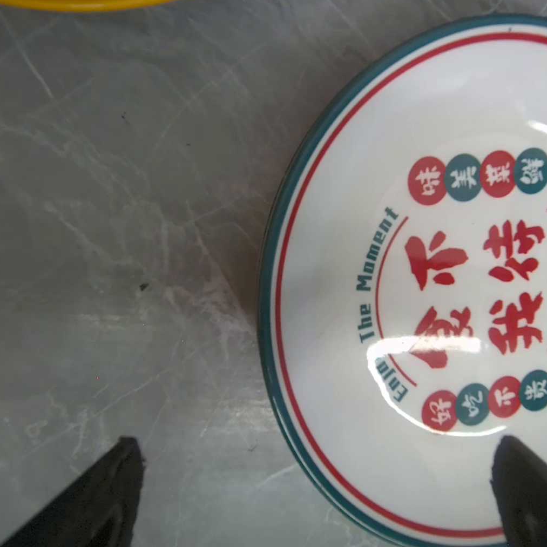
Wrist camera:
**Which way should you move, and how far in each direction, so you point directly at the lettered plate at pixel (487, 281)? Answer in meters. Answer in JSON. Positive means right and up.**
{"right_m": 0.072, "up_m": 0.007}

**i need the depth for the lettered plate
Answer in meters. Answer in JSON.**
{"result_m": 0.157}

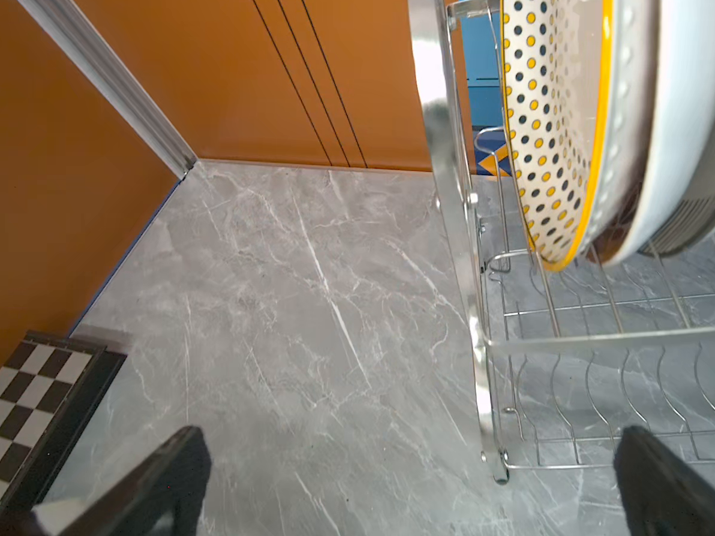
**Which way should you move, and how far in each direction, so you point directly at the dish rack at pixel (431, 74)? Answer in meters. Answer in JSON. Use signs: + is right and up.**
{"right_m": 0.004, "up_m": 0.065}

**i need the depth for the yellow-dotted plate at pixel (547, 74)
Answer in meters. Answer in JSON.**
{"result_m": 0.267}

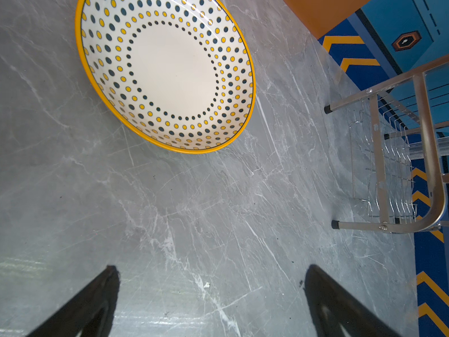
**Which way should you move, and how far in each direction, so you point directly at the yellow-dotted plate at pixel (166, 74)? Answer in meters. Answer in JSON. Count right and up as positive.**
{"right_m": -0.056, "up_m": 0.078}

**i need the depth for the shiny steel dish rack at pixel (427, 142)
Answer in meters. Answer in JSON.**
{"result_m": 0.272}

